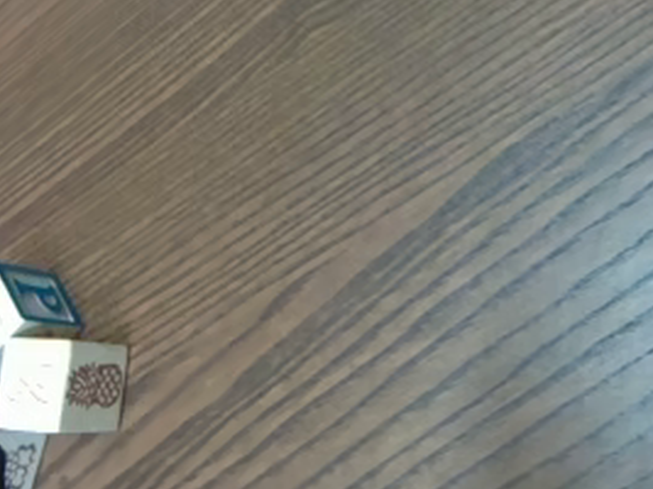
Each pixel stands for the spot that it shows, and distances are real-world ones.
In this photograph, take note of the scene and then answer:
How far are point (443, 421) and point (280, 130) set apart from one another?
120 mm

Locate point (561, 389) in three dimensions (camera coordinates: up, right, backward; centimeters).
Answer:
(-4.2, 6.9, -22.7)

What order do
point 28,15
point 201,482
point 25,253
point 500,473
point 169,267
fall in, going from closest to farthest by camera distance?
point 500,473 → point 201,482 → point 169,267 → point 25,253 → point 28,15

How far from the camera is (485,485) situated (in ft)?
0.765

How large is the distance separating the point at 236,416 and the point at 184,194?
8.6 cm

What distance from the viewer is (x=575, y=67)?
24.3 cm

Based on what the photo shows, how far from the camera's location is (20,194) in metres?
0.352

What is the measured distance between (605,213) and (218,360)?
0.141 metres

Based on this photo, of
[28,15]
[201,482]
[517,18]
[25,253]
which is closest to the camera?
[517,18]

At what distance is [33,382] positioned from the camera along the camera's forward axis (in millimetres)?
283

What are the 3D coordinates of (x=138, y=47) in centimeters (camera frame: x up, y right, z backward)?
(8.2, -7.7, -33.7)

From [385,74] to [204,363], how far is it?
0.120m

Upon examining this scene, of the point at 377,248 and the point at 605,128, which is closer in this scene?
the point at 605,128

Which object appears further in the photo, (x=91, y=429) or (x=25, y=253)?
(x=25, y=253)

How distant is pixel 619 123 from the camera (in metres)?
0.232

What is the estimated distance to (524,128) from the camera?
24.7 cm

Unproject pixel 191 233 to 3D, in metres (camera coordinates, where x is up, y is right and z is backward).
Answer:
(0.005, -0.049, -0.303)

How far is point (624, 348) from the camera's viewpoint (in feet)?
0.724

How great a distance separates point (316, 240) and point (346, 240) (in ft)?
0.037

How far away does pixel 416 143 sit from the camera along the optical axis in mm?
265

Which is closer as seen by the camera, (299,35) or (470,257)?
(470,257)

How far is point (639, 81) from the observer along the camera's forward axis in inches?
9.12

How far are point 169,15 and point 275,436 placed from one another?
0.577 ft
